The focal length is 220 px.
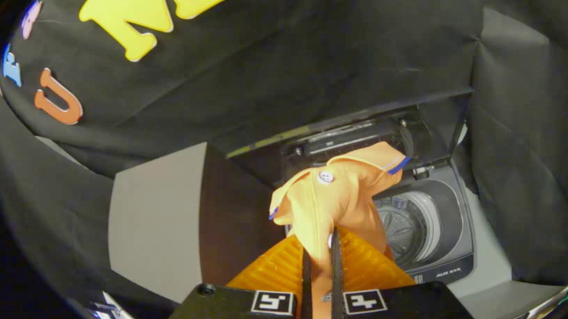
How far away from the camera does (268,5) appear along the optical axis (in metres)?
0.387

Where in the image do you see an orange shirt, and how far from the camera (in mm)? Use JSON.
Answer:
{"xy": [335, 198], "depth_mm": 134}

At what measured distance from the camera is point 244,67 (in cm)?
56.0

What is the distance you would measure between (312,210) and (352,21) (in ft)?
1.924

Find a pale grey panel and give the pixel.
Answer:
[154,229]

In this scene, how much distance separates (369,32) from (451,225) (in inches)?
23.63

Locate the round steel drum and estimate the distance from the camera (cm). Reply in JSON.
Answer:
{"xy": [408, 226], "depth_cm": 63.0}

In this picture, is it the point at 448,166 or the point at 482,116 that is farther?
the point at 482,116

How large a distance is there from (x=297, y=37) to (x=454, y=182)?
1.745ft

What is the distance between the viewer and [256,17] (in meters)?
0.410

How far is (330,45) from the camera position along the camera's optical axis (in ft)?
1.787

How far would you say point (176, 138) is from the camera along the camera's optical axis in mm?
800

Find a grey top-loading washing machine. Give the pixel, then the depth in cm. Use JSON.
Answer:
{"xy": [454, 216], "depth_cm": 30.7}

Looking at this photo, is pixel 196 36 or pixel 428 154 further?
pixel 196 36

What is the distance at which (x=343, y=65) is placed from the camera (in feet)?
2.065

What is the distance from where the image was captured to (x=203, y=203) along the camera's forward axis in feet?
0.939

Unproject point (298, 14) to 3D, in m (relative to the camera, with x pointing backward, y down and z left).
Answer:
(-0.429, -0.396, -0.017)

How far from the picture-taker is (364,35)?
515 millimetres

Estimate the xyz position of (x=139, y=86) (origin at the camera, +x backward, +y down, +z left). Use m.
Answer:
(-0.509, -0.222, 0.429)

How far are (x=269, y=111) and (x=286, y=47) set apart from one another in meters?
0.297

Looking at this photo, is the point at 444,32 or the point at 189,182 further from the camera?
the point at 444,32
